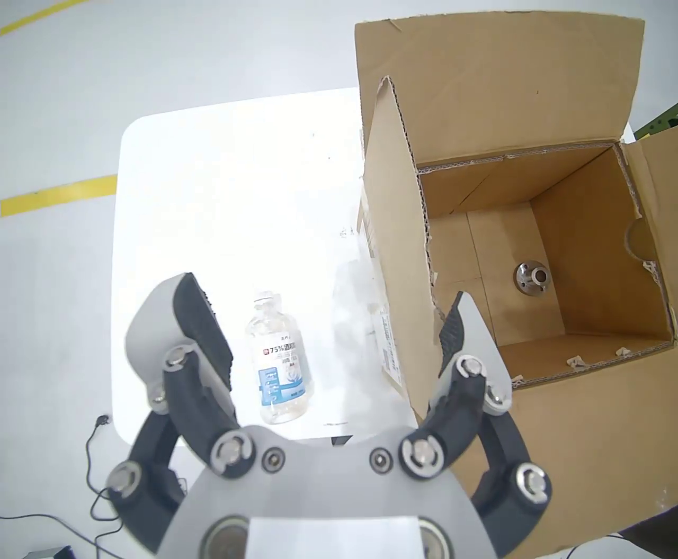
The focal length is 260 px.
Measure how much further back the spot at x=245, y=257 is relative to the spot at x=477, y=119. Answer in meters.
approximately 0.184 metres
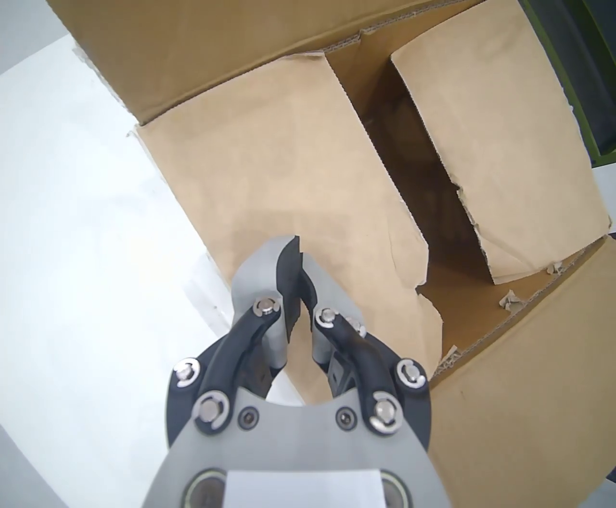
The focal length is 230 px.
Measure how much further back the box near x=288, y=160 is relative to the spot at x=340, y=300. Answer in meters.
approximately 0.046 metres
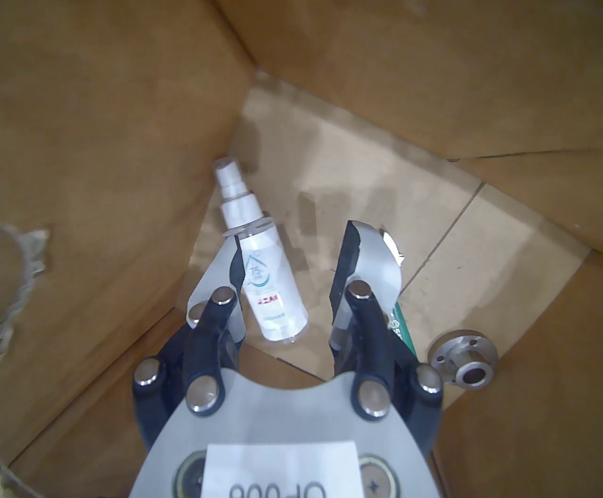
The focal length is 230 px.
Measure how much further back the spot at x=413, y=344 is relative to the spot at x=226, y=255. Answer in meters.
approximately 0.089 metres
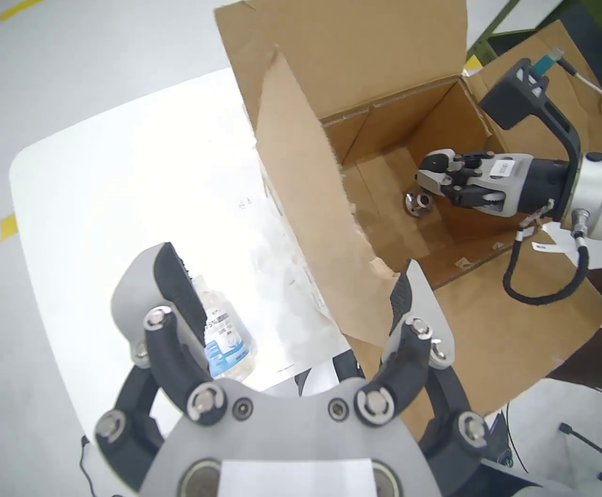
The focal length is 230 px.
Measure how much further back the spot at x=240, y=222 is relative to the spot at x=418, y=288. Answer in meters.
approximately 0.307 metres
